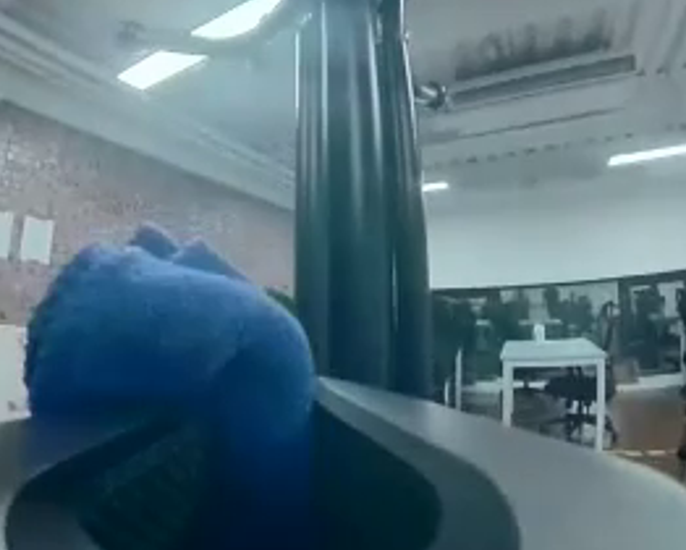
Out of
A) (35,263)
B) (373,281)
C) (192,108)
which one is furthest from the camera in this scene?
(192,108)

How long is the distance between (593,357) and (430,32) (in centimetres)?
251.9

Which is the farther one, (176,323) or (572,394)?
(572,394)

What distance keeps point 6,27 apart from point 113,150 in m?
1.293

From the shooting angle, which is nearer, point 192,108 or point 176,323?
point 176,323

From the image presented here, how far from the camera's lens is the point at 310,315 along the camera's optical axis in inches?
5.98

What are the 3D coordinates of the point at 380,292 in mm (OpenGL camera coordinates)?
(14, -6, -151)

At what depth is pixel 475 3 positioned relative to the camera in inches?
74.01

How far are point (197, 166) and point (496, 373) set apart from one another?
4.316 meters

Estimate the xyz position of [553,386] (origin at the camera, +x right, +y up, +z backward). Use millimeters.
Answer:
(1883, -1038, -3490)

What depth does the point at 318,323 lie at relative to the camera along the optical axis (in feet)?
0.494

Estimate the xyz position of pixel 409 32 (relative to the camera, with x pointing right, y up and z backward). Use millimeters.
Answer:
(438, 1396, -2055)

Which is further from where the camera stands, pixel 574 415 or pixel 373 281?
pixel 574 415

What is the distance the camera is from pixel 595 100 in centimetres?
271.0

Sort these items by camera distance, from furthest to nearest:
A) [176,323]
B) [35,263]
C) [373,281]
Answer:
[35,263] → [373,281] → [176,323]

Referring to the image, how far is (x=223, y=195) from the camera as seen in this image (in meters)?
3.822

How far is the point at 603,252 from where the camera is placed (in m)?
4.268

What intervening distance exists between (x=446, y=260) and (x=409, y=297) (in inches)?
201.85

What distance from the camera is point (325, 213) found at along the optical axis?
0.495 feet

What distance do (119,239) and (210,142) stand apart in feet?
3.753

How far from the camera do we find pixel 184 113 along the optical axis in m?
2.774

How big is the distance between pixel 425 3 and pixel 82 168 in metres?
2.606

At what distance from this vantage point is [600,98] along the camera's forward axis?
267.0 cm
